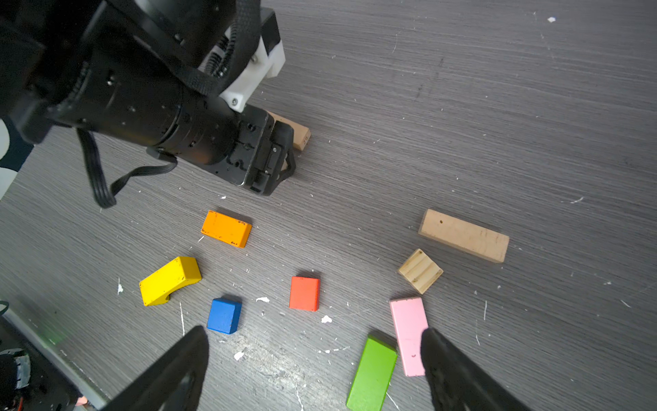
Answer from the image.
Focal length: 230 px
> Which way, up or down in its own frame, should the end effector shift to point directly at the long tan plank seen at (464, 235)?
Down
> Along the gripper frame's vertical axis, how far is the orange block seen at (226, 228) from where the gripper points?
Down by 60 millimetres
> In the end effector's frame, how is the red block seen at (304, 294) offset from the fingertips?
Left by 9 millimetres, down by 97 millimetres and forward by 115 millimetres
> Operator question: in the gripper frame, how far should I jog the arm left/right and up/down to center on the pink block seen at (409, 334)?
Right by 89 millimetres and down by 107 millimetres
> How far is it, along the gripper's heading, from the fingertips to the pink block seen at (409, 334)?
77 millimetres
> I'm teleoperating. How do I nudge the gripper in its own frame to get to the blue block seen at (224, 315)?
Left by 96 millimetres, down by 125 millimetres and forward by 114 millimetres
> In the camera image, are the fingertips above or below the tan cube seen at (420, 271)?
Below
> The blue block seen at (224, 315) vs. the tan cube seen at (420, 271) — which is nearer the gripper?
The tan cube
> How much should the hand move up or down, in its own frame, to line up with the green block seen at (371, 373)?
Down by 135 millimetres
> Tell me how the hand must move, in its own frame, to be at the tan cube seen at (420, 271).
Right by 105 millimetres, down by 66 millimetres and forward by 111 millimetres
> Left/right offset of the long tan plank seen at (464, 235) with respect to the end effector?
Right by 148 millimetres
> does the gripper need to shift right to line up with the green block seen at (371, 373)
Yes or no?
Yes
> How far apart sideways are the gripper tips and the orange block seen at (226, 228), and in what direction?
Left by 104 millimetres
